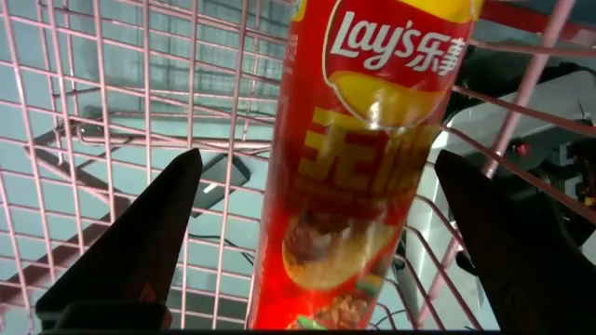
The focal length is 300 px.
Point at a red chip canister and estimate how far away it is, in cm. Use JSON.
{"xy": [363, 167], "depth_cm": 10.4}
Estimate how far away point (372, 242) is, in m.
0.12
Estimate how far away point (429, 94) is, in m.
0.10
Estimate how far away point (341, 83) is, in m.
0.10
